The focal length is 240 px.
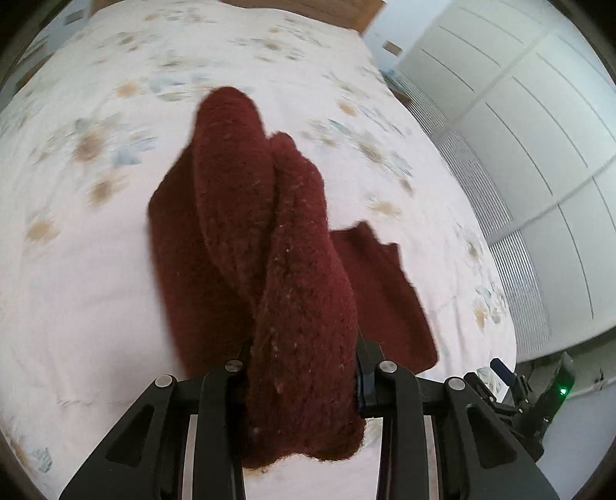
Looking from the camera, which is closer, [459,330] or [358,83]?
[459,330]

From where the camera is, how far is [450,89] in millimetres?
1111

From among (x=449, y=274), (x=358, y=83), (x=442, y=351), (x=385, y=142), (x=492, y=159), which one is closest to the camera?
(x=442, y=351)

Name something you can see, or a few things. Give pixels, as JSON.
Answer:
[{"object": "floral bedspread", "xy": [77, 269]}, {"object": "dark red knitted garment", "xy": [269, 239]}]

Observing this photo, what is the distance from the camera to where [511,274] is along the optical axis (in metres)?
1.005

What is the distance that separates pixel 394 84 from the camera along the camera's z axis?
138.7 cm

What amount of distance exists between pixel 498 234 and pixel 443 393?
4.834 feet

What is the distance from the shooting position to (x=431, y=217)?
0.497m

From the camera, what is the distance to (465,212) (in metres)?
0.630

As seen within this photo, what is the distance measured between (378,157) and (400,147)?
0.160m

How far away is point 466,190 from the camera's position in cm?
122.2

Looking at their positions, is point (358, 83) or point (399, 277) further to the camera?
point (358, 83)

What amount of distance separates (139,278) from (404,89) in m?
2.055

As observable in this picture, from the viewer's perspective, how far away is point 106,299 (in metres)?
0.184

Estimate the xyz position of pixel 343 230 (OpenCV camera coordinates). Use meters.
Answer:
(0.049, -0.042, 0.335)

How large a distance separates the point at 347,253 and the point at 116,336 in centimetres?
30.4

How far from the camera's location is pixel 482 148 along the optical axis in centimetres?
105.2

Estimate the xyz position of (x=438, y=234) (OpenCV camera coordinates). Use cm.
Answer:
(29.5, -5.8, 48.4)
